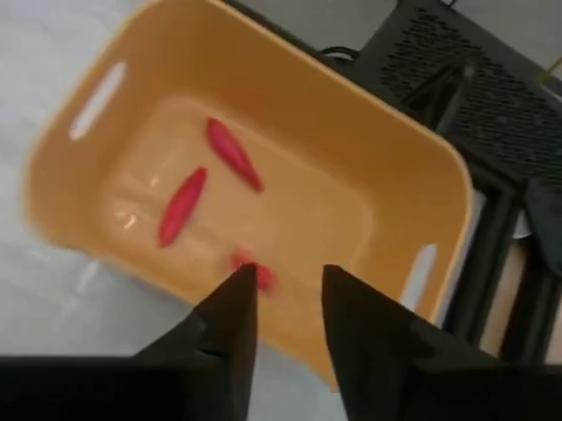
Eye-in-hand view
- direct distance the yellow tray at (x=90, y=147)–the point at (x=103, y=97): 0.029 m
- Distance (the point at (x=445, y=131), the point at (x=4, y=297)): 0.312 m
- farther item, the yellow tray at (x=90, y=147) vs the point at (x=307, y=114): the point at (x=307, y=114)
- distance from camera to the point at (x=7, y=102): 0.229 m
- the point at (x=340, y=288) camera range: 0.091 m
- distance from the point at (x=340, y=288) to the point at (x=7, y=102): 0.248 m
